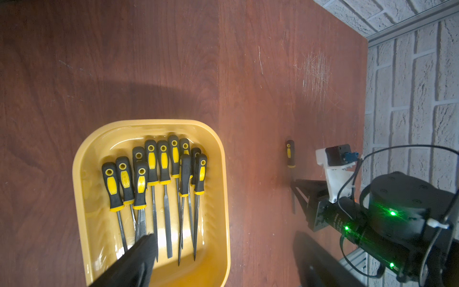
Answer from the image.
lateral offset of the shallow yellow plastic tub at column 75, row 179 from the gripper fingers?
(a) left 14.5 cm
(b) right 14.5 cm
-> a
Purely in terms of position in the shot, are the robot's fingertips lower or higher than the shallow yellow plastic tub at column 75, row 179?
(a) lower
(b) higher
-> a
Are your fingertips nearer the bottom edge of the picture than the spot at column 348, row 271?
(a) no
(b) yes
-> a
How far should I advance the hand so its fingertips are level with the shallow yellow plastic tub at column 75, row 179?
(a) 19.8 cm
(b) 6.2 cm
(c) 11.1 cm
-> b
